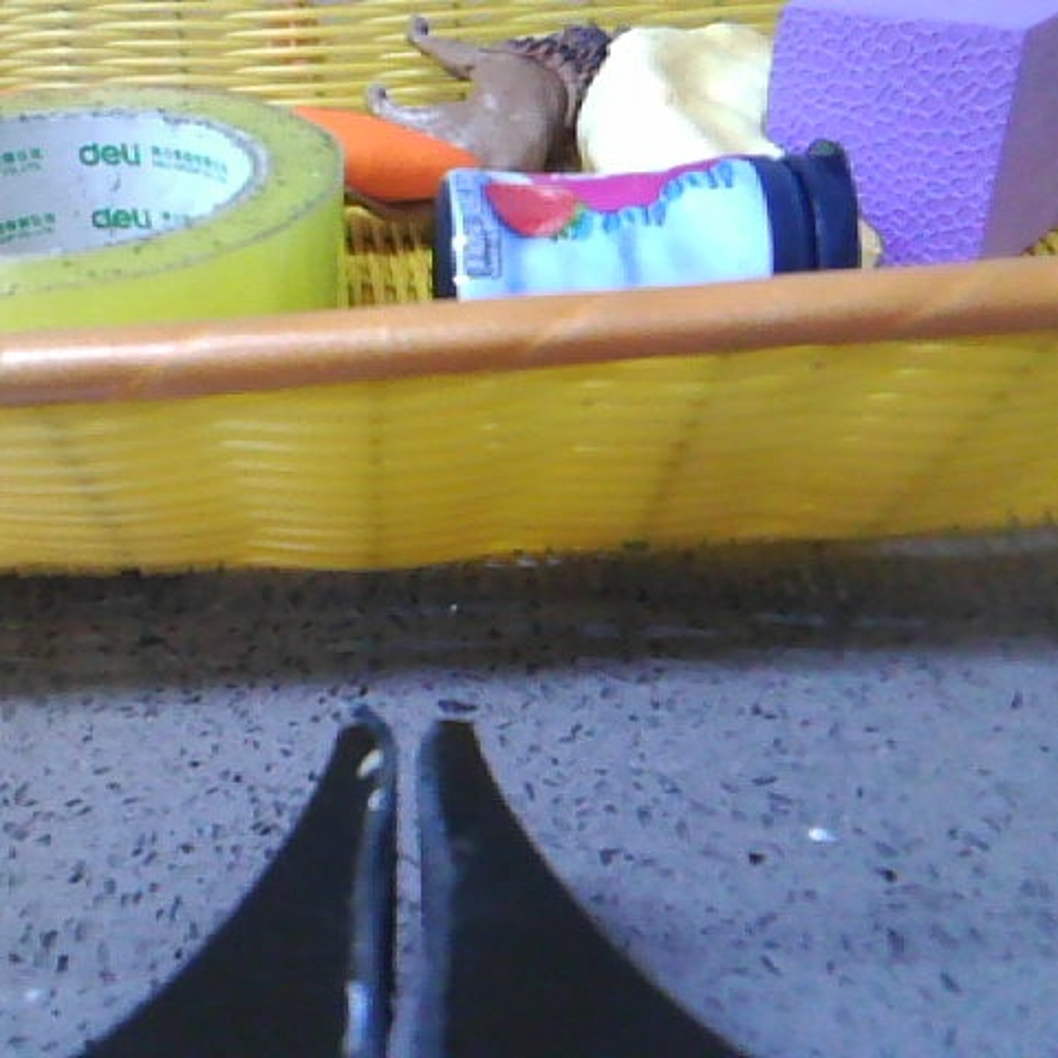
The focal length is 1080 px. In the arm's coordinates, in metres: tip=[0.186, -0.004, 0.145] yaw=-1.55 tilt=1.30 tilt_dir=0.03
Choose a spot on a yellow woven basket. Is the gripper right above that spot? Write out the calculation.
Yellow woven basket: at (344, 472)
Where the gripper would land: (416, 989)
Error right in the picture ~ -0.006 m
Error up in the picture ~ 0.053 m
Picture right, in the arm's axes = (cos(yaw), sin(yaw)) = (cos(-1.55), sin(-1.55)) = (0.021, -1.000)
Picture up, in the arm's axes = (-sin(yaw), cos(yaw)) = (1.000, 0.021)
Move = error right * picture right + error up * picture up = -0.006 * (0.021, -1.000) + 0.053 * (1.000, 0.021) = (0.053, 0.007) m
Target = tip + move = (0.186, -0.004) + (0.053, 0.007) = (0.239, 0.003) m
Distance to move = sqrt(0.053**2 + 0.007**2) = 0.053 m
Lined up (within 0.02 m)? 0.053 >= 0.02, so no
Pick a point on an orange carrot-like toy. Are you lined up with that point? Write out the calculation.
Orange carrot-like toy: at (386, 150)
Where the gripper would land: (416, 989)
Error right in the picture ~ 0.002 m
Error up in the picture ~ 0.213 m
Picture right, in the arm's axes = (cos(yaw), sin(yaw)) = (cos(-1.55), sin(-1.55)) = (0.021, -1.000)
Picture up, in the arm's axes = (-sin(yaw), cos(yaw)) = (1.000, 0.021)
Move = error right * picture right + error up * picture up = 0.002 * (0.021, -1.000) + 0.213 * (1.000, 0.021) = (0.213, 0.002) m
Target = tip + move = (0.186, -0.004) + (0.213, 0.002) = (0.399, -0.002) m
Distance to move = sqrt(0.213**2 + 0.002**2) = 0.213 m
Lined up (within 0.02 m)? 0.213 >= 0.02, so no
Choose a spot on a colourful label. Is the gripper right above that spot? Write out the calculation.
Colourful label: at (631, 219)
Where the gripper would land: (416, 989)
Error right in the picture ~ 0.049 m
Error up in the picture ~ 0.123 m
Picture right, in the arm's axes = (cos(yaw), sin(yaw)) = (cos(-1.55), sin(-1.55)) = (0.021, -1.000)
Picture up, in the arm's axes = (-sin(yaw), cos(yaw)) = (1.000, 0.021)
Move = error right * picture right + error up * picture up = 0.049 * (0.021, -1.000) + 0.123 * (1.000, 0.021) = (0.124, -0.046) m
Target = tip + move = (0.186, -0.004) + (0.124, -0.046) = (0.310, -0.050) m
Distance to move = sqrt(0.124**2 + (-0.046)**2) = 0.132 m
Lined up (within 0.02 m)? 0.132 >= 0.02, so no
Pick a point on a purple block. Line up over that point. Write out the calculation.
Purple block: at (926, 113)
Where the gripper would land: (416, 989)
Error right in the picture ~ 0.127 m
Error up in the picture ~ 0.175 m
Picture right, in the arm's axes = (cos(yaw), sin(yaw)) = (cos(-1.55), sin(-1.55)) = (0.021, -1.000)
Picture up, in the arm's axes = (-sin(yaw), cos(yaw)) = (1.000, 0.021)
Move = error right * picture right + error up * picture up = 0.127 * (0.021, -1.000) + 0.175 * (1.000, 0.021) = (0.178, -0.123) m
Target = tip + move = (0.186, -0.004) + (0.178, -0.123) = (0.364, -0.127) m
Distance to move = sqrt(0.178**2 + (-0.123)**2) = 0.216 m
Lined up already (within 0.02 m)? 0.216 >= 0.02, so no
